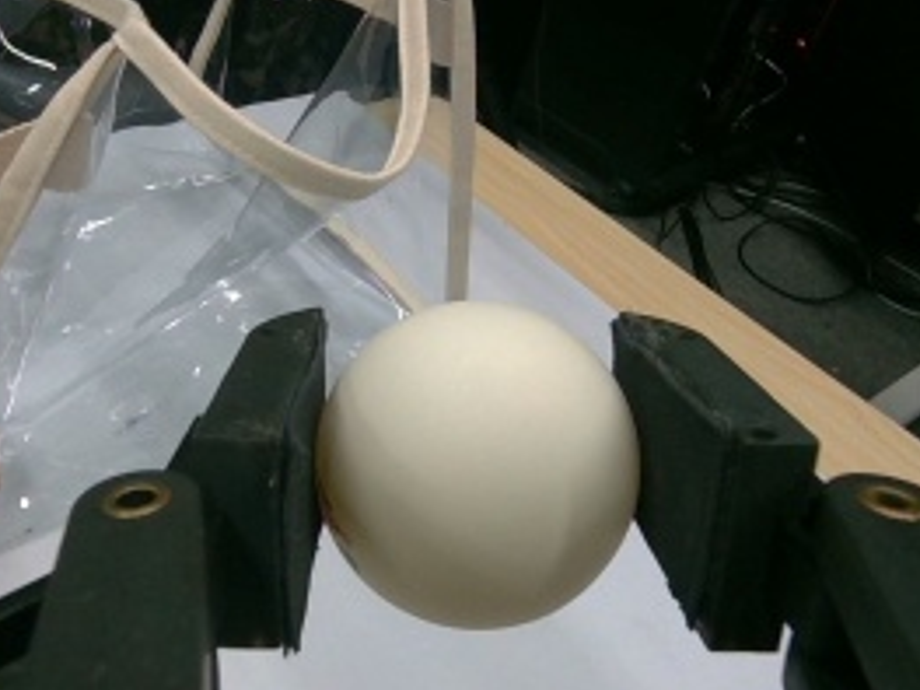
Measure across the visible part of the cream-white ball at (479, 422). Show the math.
Real size ≈ 3.9 cm
Opposite edges: (479, 302), (479, 628)
Size in the image = 628 − 302 = 326 px
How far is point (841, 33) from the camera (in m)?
1.62
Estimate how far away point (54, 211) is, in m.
0.23
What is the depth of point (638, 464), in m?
0.09
